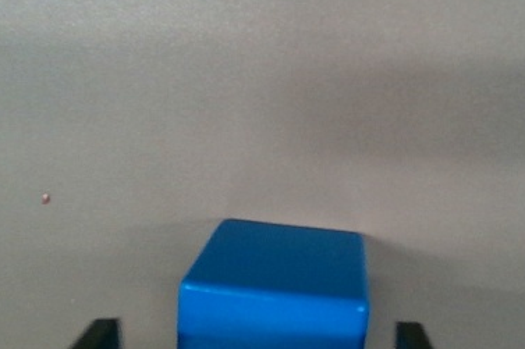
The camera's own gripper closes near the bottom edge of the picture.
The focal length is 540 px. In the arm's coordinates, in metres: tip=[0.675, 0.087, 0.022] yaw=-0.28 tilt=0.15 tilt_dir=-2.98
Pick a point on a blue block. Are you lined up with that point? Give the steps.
Blue block: pixel (272, 338)
Where the gripper would land: (263, 341)
Offset right in the image: about 0.008 m
Offset up in the image: about 0.017 m
Image right, in the arm's axes = (cos(yaw), sin(yaw)) = (cos(-0.28), sin(-0.28)) = (0.961, -0.276)
Image up, in the arm's axes = (-sin(yaw), cos(yaw)) = (0.276, 0.961)
Move = offset right * image right + offset up * image up = 0.008 * (0.961, -0.276) + 0.017 * (0.276, 0.961) = (0.012, 0.014) m
New position = tip + move = (0.675, 0.087) + (0.012, 0.014) = (0.687, 0.101) m
Length of the move = sqrt(0.012^2 + 0.014^2) = 0.018 m
Lined up (within 0.02 m)? 0.018 < 0.02, so yes
